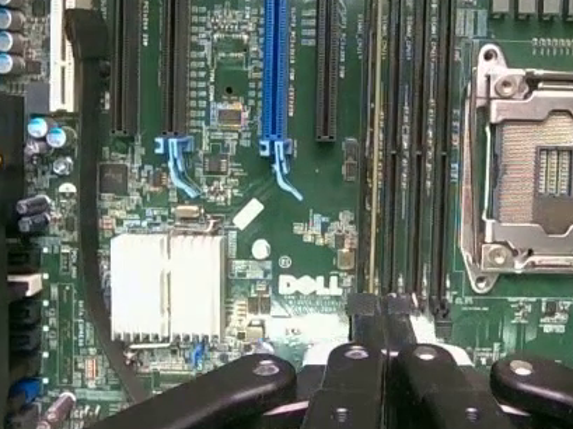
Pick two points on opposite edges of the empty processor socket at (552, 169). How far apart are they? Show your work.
Actual size ≈ 8.4 cm
Endpoints: (549, 273), (555, 71)
Size in pixels = √((555 − 549)² + (273 − 71)²) = 202 px
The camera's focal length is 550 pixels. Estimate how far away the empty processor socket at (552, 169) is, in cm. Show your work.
Depth = focal length × actual size / size in pixels = 550 × 8.4 / 202 = 22.9 cm
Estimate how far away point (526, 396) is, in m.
0.095
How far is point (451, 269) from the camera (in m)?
0.231
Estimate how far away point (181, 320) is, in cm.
22.3
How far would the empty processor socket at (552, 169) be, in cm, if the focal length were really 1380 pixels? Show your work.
Depth = focal length × actual size / size in pixels = 1380 × 8.4 / 202 = 57.4 cm
